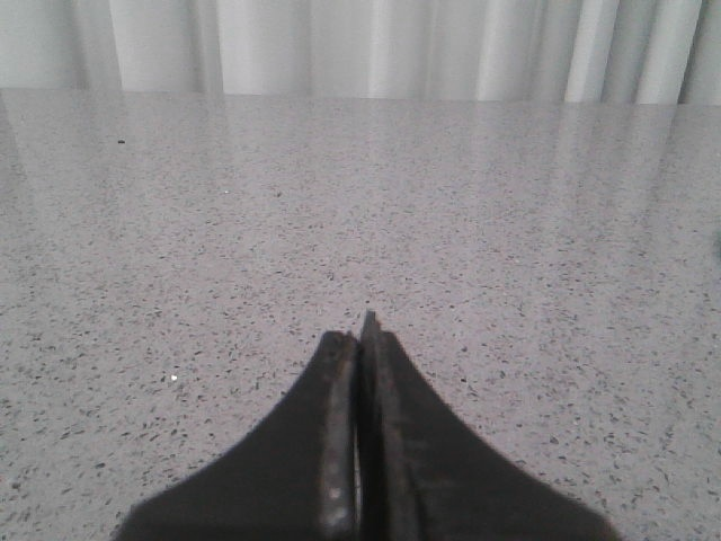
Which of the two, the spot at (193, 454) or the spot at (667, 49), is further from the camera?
the spot at (667, 49)
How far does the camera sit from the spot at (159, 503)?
approximately 6cm
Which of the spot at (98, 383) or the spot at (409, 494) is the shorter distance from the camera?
the spot at (409, 494)
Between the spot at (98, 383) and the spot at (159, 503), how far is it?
approximately 18cm
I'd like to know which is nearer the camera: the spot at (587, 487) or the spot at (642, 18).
the spot at (587, 487)
